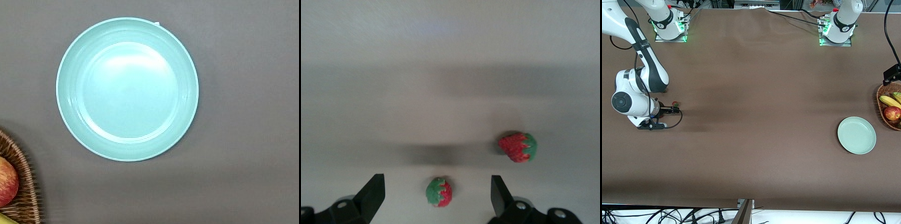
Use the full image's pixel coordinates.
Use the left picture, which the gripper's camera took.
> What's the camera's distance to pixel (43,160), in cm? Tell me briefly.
57.8 centimetres.
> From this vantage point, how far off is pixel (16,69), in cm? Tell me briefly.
Roughly 57.3 centimetres.
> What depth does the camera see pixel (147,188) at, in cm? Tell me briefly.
About 57.2 centimetres from the camera.
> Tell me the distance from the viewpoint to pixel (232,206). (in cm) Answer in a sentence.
It's 56.6 centimetres away.
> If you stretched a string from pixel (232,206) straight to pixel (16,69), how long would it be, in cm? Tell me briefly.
approx 37.5 centimetres
